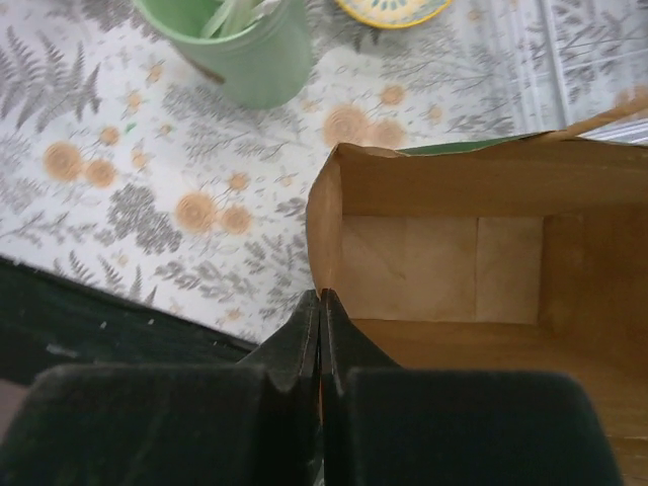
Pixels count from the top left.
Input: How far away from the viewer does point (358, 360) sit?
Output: About 8.2 cm from the camera.
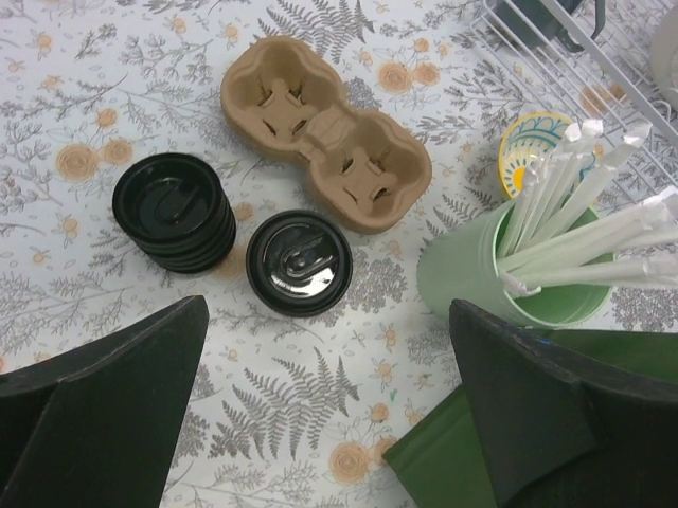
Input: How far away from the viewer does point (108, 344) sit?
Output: About 9.7 cm from the camera.
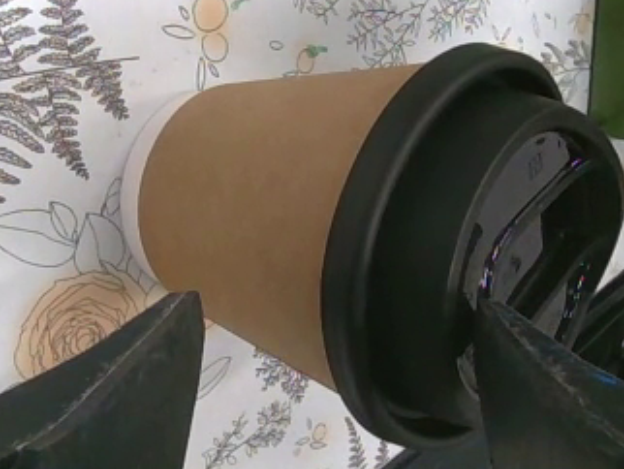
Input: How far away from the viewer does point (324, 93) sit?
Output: About 16.8 cm from the camera.
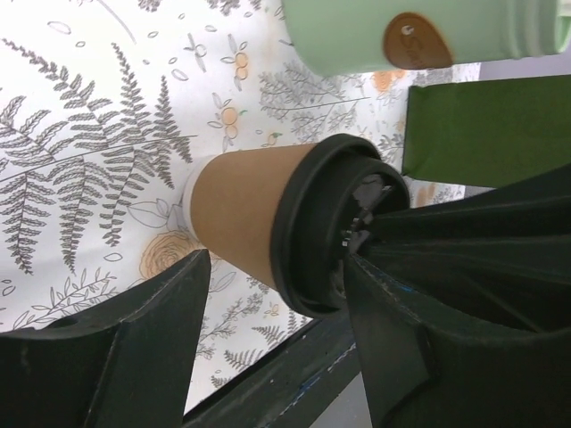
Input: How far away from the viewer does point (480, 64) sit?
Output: About 63.5 cm from the camera.
